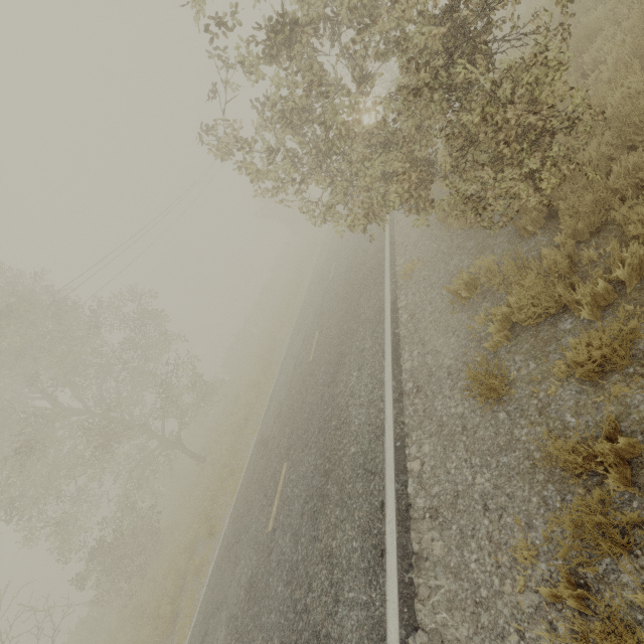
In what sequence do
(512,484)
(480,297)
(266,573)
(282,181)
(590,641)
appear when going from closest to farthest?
(590,641) < (512,484) < (480,297) < (266,573) < (282,181)

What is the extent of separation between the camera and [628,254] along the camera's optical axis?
339 centimetres

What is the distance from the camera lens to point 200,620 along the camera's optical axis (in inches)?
299

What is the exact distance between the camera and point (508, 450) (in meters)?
3.62

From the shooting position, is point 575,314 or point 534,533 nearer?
point 534,533

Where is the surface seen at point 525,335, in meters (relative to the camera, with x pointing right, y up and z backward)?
(2.68, -0.18, -4.24)

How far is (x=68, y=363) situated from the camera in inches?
559

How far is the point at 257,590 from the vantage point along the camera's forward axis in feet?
19.7

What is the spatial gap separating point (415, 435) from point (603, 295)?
3000 millimetres

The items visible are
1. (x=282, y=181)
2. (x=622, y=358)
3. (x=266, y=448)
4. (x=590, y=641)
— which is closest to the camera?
(x=590, y=641)

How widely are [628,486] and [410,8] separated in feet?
16.5

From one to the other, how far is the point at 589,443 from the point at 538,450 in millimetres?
608

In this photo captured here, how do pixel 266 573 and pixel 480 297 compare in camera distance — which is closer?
pixel 480 297

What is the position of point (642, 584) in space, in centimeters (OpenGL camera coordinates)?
(227, -186, -228)

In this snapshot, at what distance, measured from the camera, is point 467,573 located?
10.9 feet

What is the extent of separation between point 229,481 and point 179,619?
12.7 feet

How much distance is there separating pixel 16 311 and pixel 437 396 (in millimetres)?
14341

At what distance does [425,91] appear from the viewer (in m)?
4.14

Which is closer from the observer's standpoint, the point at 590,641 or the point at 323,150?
the point at 590,641

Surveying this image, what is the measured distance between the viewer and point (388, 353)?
6723 millimetres

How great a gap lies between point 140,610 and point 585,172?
62.5 feet

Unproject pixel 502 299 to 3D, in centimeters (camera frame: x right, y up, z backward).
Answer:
(278, 35, -495)
